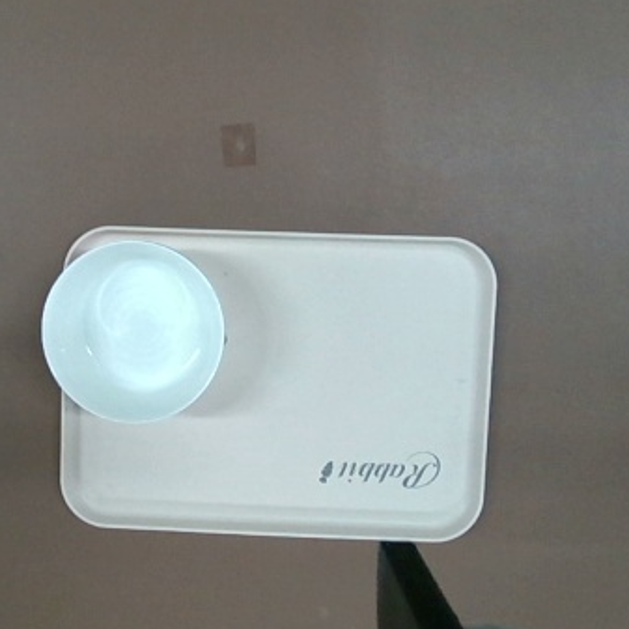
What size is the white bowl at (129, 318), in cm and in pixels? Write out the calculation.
True size ≈ 12.1 cm
Opposite edges: (41, 332), (223, 332)
Size in the image = 223 - 41 = 182 px
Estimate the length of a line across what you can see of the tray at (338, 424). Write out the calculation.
True size ≈ 22.0 cm
Opposite edges: (271, 533), (283, 233)
Size in the image = √((283 - 271)² + (533 - 233)²) = 300 px
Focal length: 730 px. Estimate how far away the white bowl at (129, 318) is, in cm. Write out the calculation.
Depth = focal length · true size / size in the image = 730 · 12.1 / 182 = 48.5 cm
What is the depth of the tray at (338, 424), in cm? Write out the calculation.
Depth = focal length · true size / size in the image = 730 · 22.0 / 300 = 53.5 cm
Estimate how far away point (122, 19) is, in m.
0.510
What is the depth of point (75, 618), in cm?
54.2
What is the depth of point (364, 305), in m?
0.516
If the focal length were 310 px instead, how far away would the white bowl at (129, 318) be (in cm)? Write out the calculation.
Depth = focal length · true size / size in the image = 310 · 12.1 / 182 = 20.6 cm
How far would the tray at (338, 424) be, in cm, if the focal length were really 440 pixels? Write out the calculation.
Depth = focal length · true size / size in the image = 440 · 22.0 / 300 = 32.3 cm
